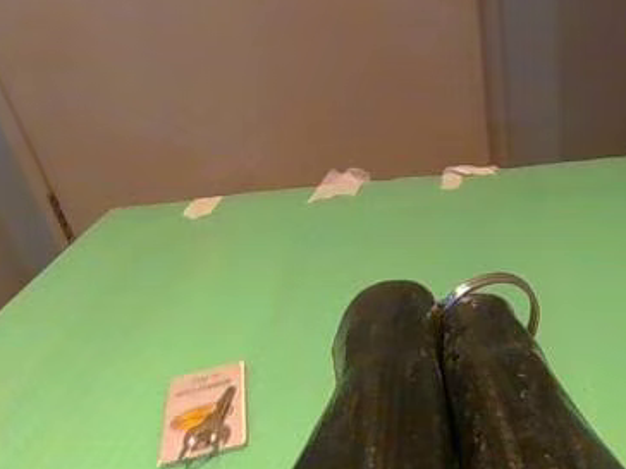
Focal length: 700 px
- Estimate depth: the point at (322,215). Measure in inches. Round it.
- about 25 inches
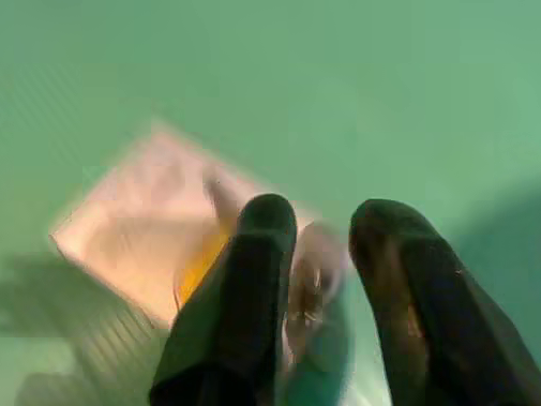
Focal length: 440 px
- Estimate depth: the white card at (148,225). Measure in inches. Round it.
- about 5 inches
